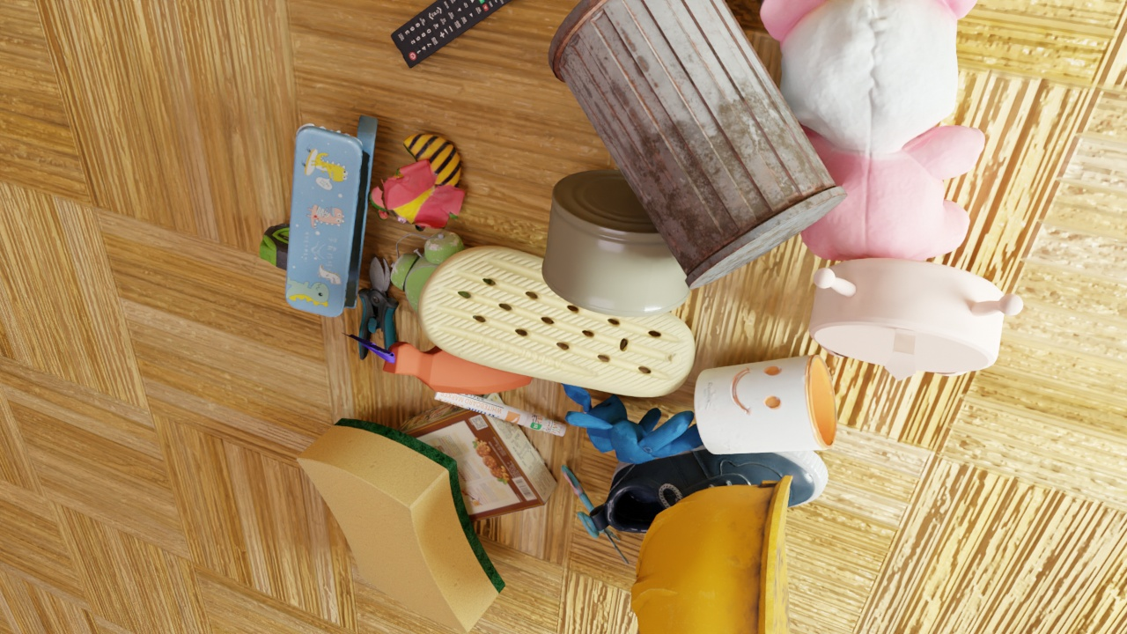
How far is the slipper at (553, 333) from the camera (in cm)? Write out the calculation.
Edges: (422, 290), (694, 358)
Actual span parallel to the image plane ~ 26.8 cm
Span in the image = sqrt((694 - 422)**2 + (358 - 290)**2) = 280 px
Focal length ~ 810 px
Distance from the camera = focal length * actual span / span in the image = 810 * 26.8 / 280 = 77.5 cm
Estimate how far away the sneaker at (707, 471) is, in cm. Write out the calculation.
Edges: (588, 513), (827, 470)
Actual span parallel to the image plane ~ 24.0 cm
Span in the image = sqrt((827 - 588)**2 + (513 - 470)**2) = 243 px
Distance from the camera = focal length * actual span / span in the image = 810 * 24.0 / 243 = 80.0 cm
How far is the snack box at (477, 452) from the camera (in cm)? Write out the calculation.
Edges: (441, 403), (524, 509)
Actual span parallel to the image plane ~ 15.7 cm
Span in the image = sqrt((524 - 441)**2 + (509 - 403)**2) = 135 px
Distance from the camera = focal length * actual span / span in the image = 810 * 15.7 / 135 = 94.2 cm
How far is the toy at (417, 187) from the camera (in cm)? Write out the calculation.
Edges: (419, 133), (419, 230)
Actual span parallel to the image plane ~ 9.2 cm
Span in the image = 230 - 133 = 97 px
Distance from the camera = focal length * actual span / span in the image = 810 * 9.2 / 97 = 76.8 cm
